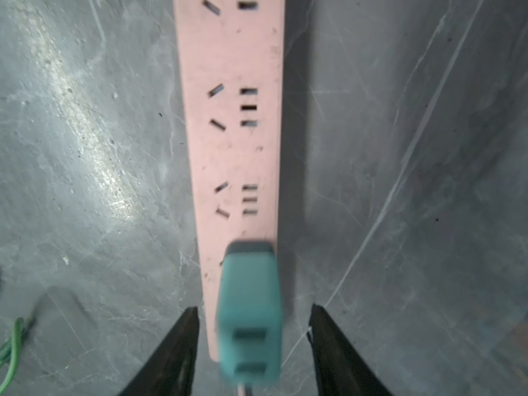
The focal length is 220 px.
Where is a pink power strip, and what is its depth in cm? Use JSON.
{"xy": [230, 119], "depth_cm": 10.1}
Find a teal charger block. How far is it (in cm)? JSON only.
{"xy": [248, 309], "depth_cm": 9.4}
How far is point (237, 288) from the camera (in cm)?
10.1
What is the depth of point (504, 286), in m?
0.191
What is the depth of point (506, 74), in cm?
13.2
